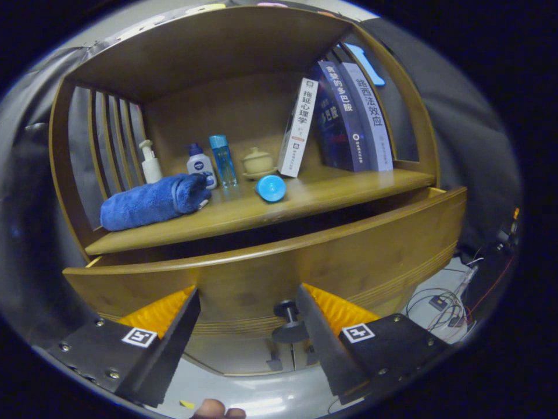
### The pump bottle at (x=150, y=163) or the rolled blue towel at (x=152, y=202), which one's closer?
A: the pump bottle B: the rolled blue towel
B

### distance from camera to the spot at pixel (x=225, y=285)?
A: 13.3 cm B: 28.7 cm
A

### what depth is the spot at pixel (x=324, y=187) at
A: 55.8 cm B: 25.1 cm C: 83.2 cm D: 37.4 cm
B

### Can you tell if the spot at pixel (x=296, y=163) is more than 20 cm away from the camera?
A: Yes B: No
A

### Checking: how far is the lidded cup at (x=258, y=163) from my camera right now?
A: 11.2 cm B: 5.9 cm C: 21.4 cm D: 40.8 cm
D

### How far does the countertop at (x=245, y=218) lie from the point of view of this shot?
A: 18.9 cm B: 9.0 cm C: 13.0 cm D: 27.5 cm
A

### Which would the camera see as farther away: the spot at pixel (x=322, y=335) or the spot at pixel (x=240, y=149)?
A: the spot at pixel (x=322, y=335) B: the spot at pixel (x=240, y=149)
B

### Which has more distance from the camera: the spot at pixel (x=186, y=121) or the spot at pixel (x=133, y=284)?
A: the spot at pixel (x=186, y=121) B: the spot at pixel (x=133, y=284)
A

